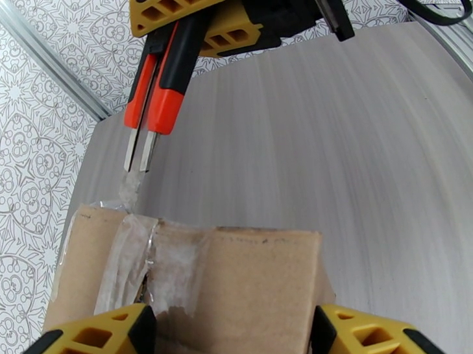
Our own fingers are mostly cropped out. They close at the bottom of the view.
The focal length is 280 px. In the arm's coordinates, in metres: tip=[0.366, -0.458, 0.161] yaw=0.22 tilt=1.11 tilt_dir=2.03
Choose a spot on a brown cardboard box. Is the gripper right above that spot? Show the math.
Brown cardboard box: at (242, 340)
Spot straight below the gripper: (235, 322)
Error right in the image ≈ 0.006 m
Error up in the image ≈ -0.008 m
Image right, in the arm's axes = (cos(yaw), sin(yaw)) = (cos(0.22), sin(0.22)) = (0.976, 0.218)
Image up, in the arm's axes = (-sin(yaw), cos(yaw)) = (-0.218, 0.976)
Move = error right × image right + error up × image up = 0.006 × (0.976, 0.218) + (-0.008) × (-0.218, 0.976) = (0.008, -0.006) m
New position = tip + move = (0.366, -0.458) + (0.008, -0.006) = (0.374, -0.464) m
Length of the move = √(0.008² + (-0.006)²) = 0.010 m
Lined up (within 0.02 m)? 0.010 < 0.02, so yes
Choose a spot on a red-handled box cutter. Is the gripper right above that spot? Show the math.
Red-handled box cutter: at (172, 47)
Spot straight below the gripper: (235, 322)
Error right in the image ≈ -0.004 m
Error up in the image ≈ 0.100 m
Image right, in the arm's axes = (cos(yaw), sin(yaw)) = (cos(0.22), sin(0.22)) = (0.976, 0.218)
Image up, in the arm's axes = (-sin(yaw), cos(yaw)) = (-0.218, 0.976)
Move = error right × image right + error up × image up = -0.004 × (0.976, 0.218) + 0.100 × (-0.218, 0.976) = (-0.026, 0.097) m
New position = tip + move = (0.366, -0.458) + (-0.026, 0.097) = (0.340, -0.361) m
Length of the move = √((-0.026)² + 0.097²) = 0.100 m
Lined up (within 0.02 m)? 0.100 ≥ 0.02, so no
